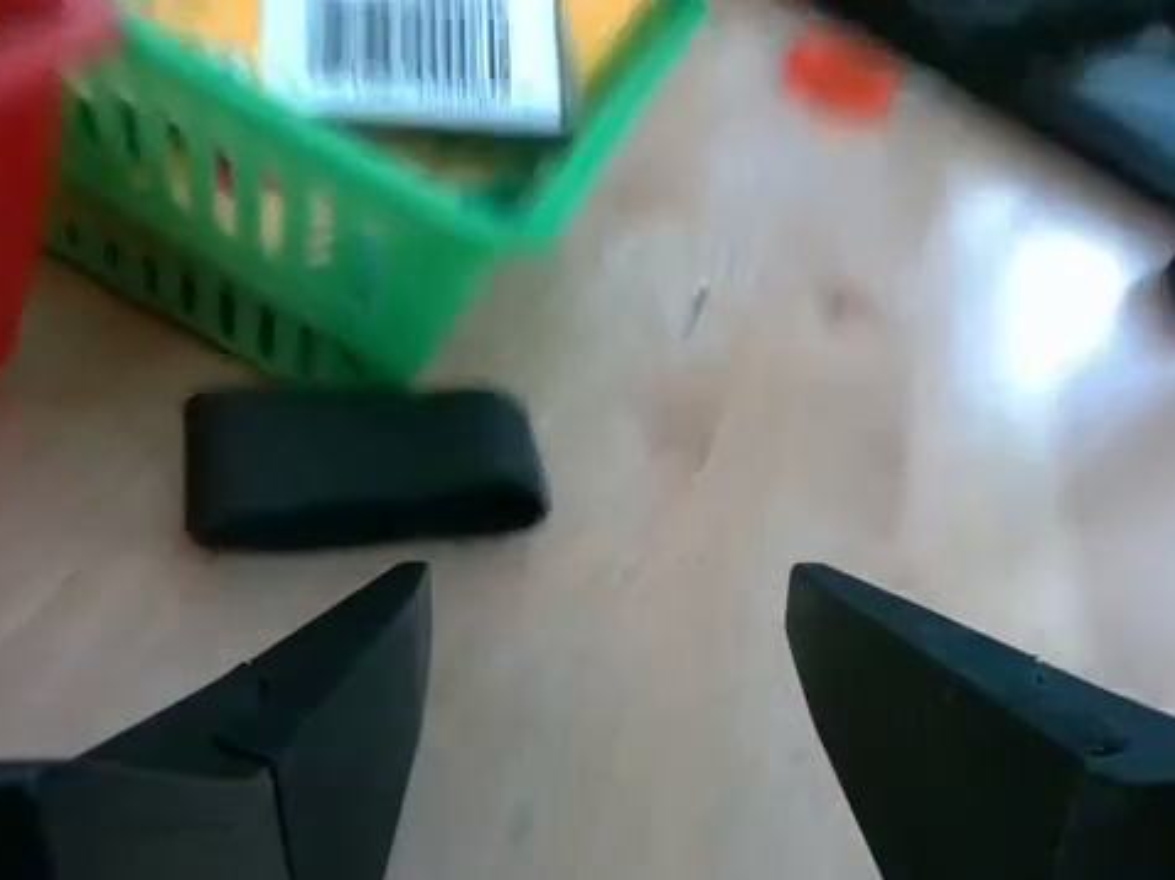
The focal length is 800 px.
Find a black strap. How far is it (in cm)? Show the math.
Position in the image: (369, 463)
Edge pixels: (185, 467), (542, 467)
Apparent span = 542 - 185 = 357 px
Physical span ~ 5.3 cm
Depth = focal length * physical span / apparent span = 800 * 5.3 / 357 = 11.9 cm
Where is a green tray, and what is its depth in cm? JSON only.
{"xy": [362, 222], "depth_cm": 9.6}
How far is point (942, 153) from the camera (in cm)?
33.2
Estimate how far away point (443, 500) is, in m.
0.12
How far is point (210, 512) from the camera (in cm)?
10.9
